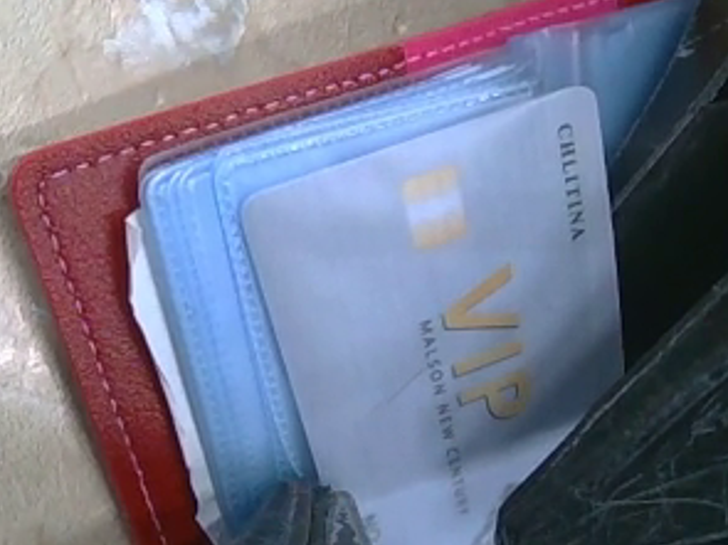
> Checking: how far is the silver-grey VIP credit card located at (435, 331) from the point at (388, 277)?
1.2 centimeters
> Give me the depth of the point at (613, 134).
15.7 centimeters
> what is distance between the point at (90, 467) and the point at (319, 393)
3.4 centimeters
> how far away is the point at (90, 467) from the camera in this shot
13.1 centimeters
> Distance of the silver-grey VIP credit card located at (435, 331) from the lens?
14.4 centimeters
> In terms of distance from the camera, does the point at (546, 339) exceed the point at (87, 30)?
Yes
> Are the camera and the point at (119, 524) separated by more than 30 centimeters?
No
